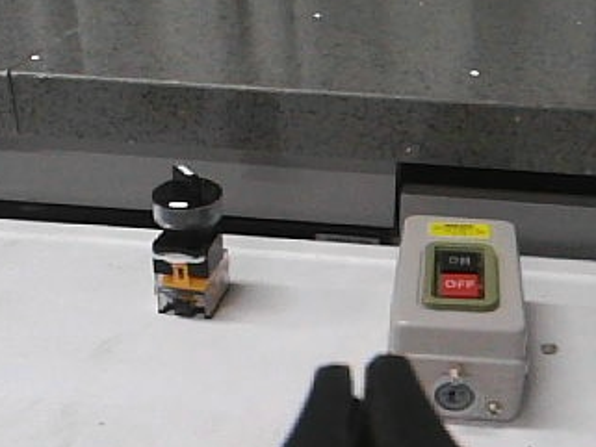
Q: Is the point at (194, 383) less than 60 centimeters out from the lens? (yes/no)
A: Yes.
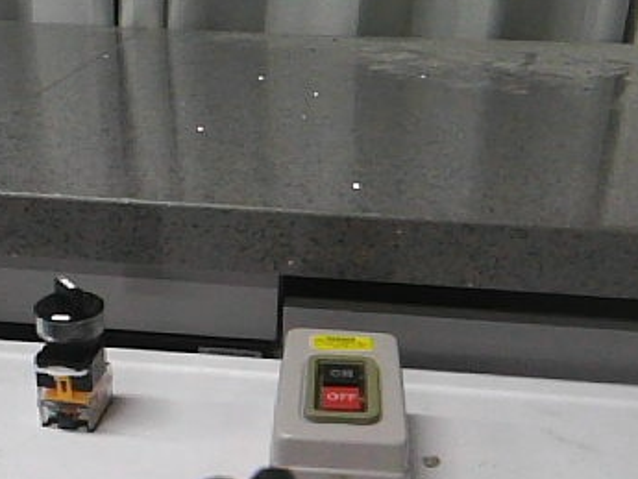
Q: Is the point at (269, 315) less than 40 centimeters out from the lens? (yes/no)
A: No.
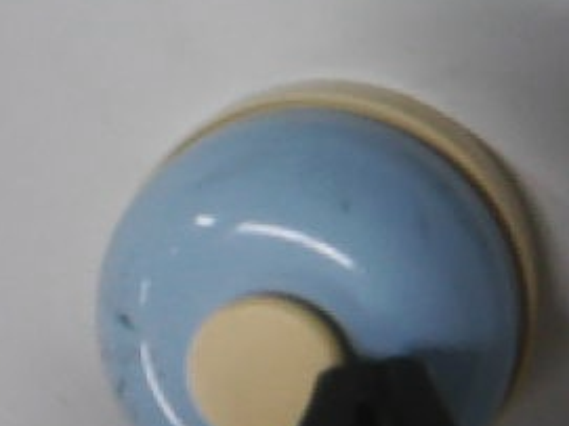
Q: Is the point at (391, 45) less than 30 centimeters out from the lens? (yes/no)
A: Yes.
